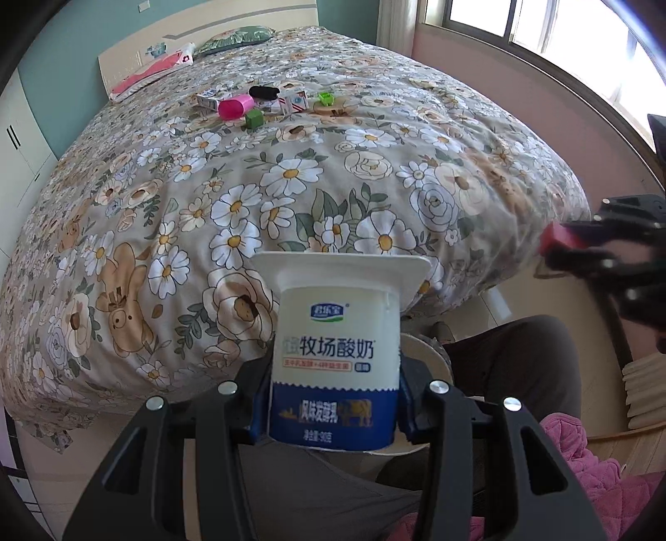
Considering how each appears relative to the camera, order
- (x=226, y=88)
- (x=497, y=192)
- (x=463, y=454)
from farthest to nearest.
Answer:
(x=226, y=88) > (x=497, y=192) > (x=463, y=454)

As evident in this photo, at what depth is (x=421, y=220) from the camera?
0.990ft

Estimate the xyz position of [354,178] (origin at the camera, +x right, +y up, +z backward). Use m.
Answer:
(0.023, 0.125, -0.306)

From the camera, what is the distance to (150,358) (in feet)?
0.81

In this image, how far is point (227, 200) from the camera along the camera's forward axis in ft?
1.02

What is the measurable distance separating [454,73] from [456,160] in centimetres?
153.3

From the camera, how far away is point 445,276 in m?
0.33

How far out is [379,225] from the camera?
0.957 ft

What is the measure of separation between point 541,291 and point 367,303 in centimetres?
115.3

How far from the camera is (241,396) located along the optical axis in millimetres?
73

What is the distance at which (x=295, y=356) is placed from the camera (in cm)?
7.6

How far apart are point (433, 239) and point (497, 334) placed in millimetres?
289

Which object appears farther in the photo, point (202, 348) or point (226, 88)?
point (226, 88)

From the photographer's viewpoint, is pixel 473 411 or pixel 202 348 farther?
pixel 202 348

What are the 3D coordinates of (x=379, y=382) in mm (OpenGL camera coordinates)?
(14, -33, -75)

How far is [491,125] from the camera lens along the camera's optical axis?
454mm

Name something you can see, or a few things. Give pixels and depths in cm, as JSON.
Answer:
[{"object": "floral bed", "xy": [291, 175], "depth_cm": 31.2}]

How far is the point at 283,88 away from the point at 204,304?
59.6cm
